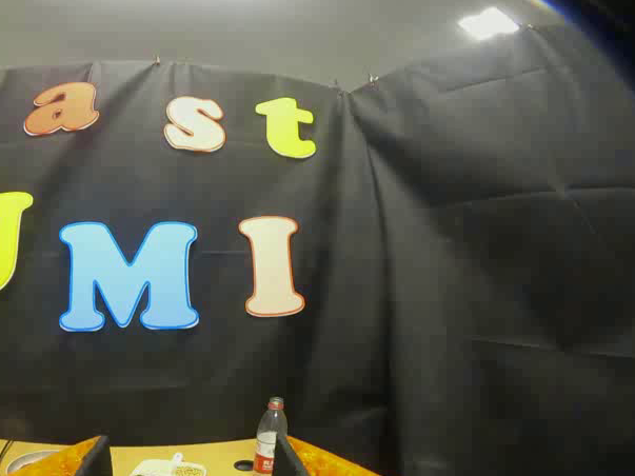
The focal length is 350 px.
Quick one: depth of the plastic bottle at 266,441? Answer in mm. 555 mm from the camera.
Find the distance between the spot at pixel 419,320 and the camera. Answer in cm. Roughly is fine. 86 cm, roughly.
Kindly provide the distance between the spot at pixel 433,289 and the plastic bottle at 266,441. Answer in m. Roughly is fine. Around 0.58 m, point to point.
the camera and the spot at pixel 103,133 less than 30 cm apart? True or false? false
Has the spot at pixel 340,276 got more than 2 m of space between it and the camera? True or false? false
